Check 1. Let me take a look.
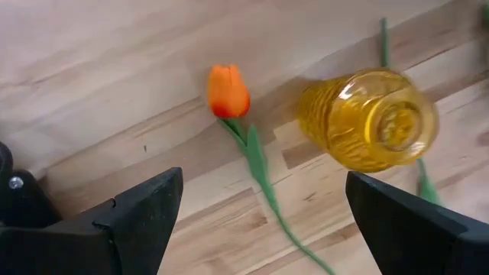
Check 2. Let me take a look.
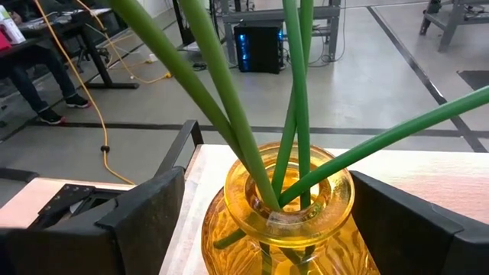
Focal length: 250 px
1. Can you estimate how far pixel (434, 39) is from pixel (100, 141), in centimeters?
364.2cm
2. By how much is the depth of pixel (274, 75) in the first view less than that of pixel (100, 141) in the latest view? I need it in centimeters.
181.1cm
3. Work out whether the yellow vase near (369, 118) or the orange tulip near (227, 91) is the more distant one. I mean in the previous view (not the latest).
the orange tulip
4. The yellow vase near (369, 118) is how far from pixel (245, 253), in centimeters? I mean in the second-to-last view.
18.8cm
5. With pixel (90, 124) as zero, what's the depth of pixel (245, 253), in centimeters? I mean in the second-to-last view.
4.5cm
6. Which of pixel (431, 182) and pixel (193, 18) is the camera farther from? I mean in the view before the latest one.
pixel (431, 182)
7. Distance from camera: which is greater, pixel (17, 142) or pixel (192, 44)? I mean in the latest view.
pixel (192, 44)
